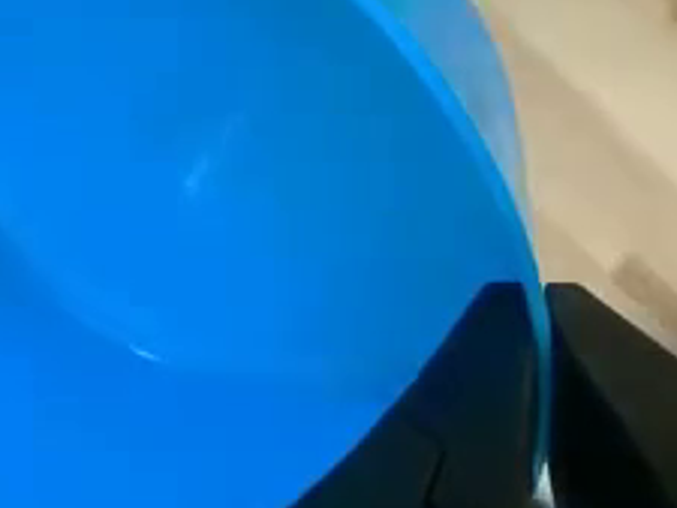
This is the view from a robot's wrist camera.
Q1. Distance, the point at 639,40 to the blue bowl at 34,127?
A1. Best guess: 208mm.

Q2. From this vantage point, how far off is the blue bowl at 34,127?
A2. About 154mm.

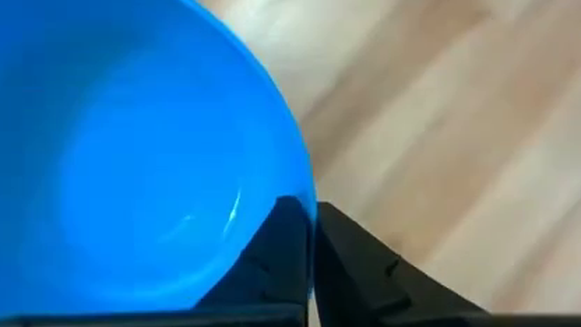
Q3. Distance, the point at 263,194 to the bowl at 150,165?
A3. Best guess: 36mm.

Q4. From this vantage point, how far off is the point at 91,48?
A4. About 121mm.

